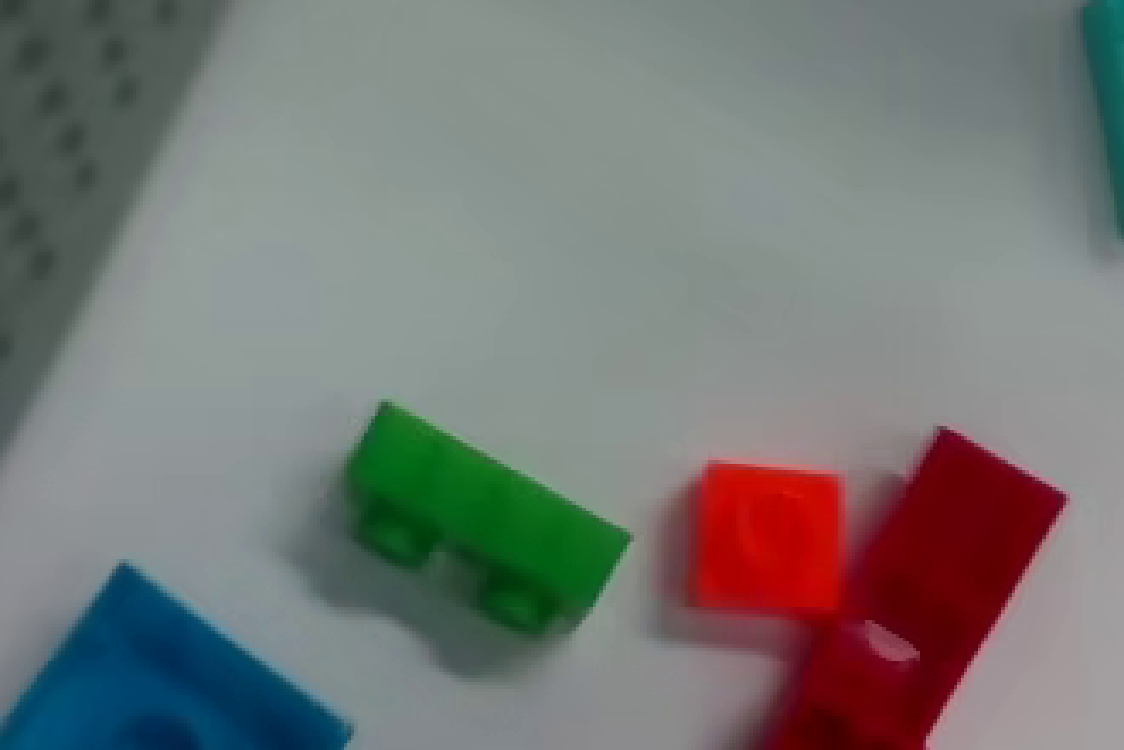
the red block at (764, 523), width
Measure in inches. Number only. 0.6
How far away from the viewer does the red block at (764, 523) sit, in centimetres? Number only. 23.4
